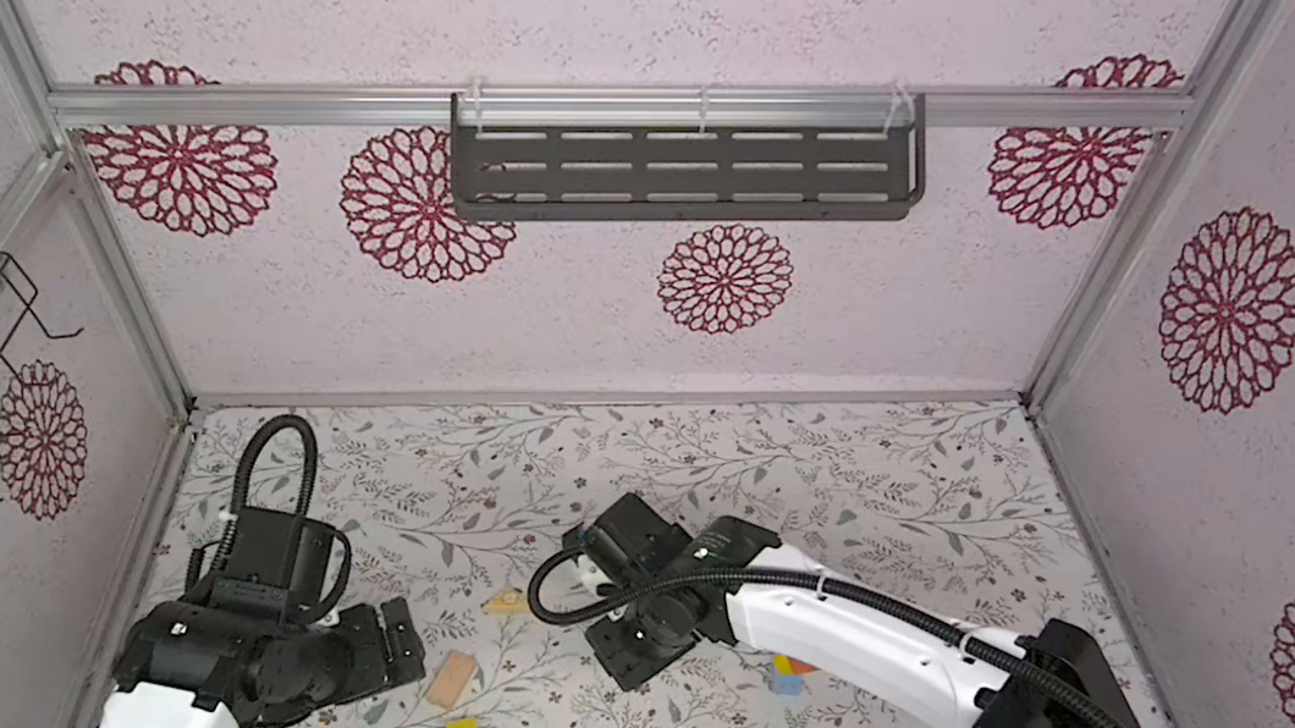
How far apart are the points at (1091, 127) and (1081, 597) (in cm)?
52.2
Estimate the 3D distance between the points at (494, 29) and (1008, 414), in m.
0.828
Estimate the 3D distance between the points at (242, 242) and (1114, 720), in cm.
100.0
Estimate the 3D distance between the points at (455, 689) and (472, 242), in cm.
53.0
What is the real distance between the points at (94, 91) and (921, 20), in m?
0.844
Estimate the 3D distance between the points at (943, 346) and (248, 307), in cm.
92.1
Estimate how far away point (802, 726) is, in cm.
93.8
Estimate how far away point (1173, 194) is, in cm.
101.0
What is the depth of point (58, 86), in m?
0.936
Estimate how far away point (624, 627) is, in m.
0.780
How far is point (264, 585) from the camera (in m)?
0.583
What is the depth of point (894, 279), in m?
1.153
